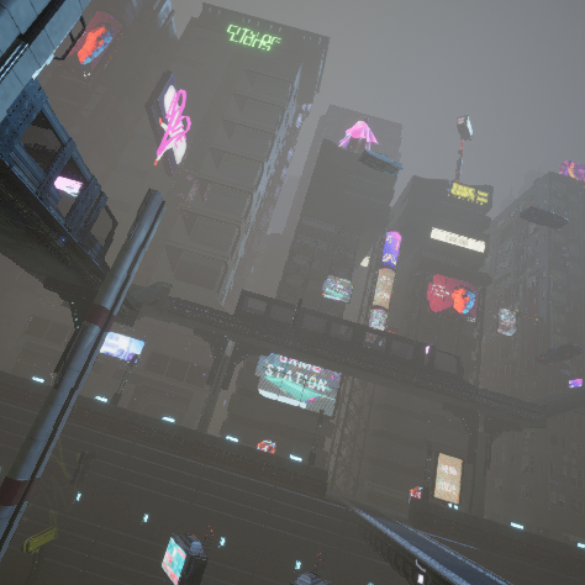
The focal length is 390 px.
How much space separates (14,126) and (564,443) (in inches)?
2246

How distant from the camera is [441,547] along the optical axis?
83.4ft

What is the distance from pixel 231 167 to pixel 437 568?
55.5 metres

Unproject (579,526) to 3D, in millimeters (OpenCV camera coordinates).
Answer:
(31104, 25200, 45030)

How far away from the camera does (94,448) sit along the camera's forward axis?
32.2 meters

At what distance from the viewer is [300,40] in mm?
70749

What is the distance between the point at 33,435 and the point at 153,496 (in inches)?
589

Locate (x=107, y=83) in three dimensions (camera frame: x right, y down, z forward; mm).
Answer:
(-30652, -34852, 63034)

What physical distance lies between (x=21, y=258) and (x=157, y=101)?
3302cm

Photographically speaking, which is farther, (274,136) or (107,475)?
(274,136)

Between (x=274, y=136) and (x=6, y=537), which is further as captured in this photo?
(x=274, y=136)

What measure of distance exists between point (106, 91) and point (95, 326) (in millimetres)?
57088

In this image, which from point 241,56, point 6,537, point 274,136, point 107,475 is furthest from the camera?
point 241,56

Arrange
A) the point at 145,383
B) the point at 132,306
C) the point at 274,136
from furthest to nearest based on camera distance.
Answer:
the point at 274,136 > the point at 145,383 > the point at 132,306

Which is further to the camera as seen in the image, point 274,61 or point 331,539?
point 274,61

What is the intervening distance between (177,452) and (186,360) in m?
17.3

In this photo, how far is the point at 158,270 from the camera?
53430 millimetres

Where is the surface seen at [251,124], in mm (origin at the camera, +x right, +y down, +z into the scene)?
(-6837, -27799, 63156)

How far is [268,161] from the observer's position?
212 feet

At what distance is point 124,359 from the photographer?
4888cm

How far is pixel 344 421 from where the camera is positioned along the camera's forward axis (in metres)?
45.9

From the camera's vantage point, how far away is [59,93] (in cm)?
6044

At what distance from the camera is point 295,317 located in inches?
1383
